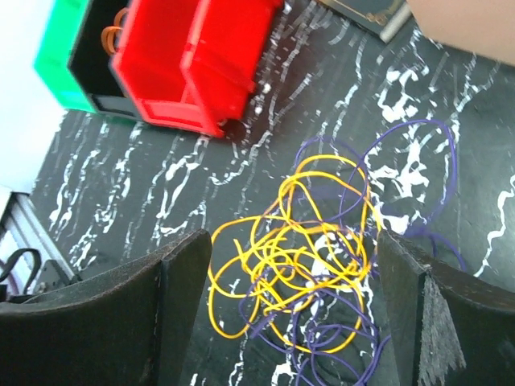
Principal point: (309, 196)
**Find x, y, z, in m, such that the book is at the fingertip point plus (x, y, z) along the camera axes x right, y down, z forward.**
(0.067, -0.151, 0.113)

